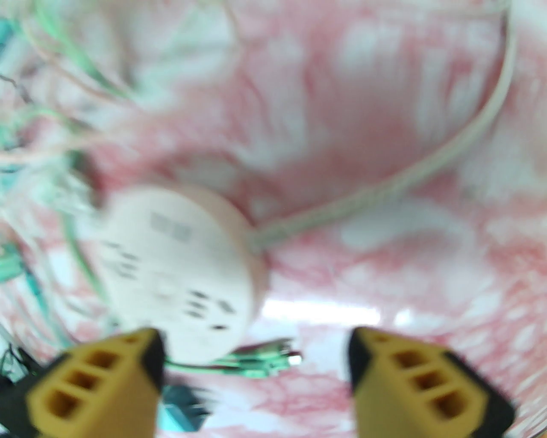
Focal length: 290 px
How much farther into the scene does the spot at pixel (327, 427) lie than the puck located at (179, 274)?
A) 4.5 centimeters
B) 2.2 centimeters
B
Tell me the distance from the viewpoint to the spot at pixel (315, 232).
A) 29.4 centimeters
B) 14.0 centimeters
B
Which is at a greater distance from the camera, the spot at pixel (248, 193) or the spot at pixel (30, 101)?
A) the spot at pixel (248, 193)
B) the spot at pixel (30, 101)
B
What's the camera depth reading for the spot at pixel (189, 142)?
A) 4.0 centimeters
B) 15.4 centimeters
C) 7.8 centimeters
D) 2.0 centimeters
B
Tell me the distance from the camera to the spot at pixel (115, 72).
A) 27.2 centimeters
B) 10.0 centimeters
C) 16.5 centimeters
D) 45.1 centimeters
C
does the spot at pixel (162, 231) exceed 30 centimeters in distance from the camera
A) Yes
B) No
B
